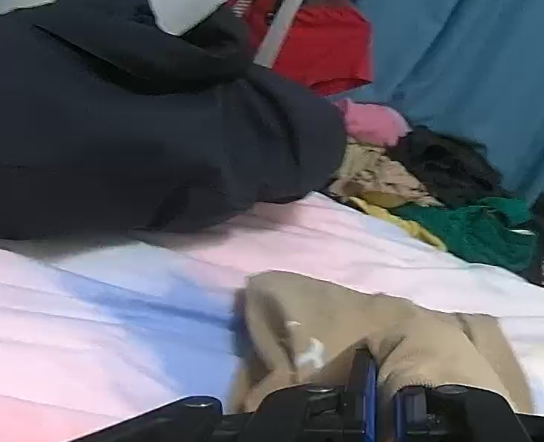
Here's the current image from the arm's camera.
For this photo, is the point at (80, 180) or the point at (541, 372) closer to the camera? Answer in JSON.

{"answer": "point at (80, 180)"}

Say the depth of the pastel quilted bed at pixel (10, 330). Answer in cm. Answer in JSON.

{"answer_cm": 31.0}

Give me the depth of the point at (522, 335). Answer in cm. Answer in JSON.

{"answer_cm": 60.8}

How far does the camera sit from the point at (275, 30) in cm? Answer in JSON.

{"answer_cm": 114.0}

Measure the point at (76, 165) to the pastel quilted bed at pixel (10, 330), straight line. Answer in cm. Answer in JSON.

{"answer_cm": 12.4}

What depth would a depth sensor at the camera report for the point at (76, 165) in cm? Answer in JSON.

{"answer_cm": 37.5}

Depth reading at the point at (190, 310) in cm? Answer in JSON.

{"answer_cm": 41.5}

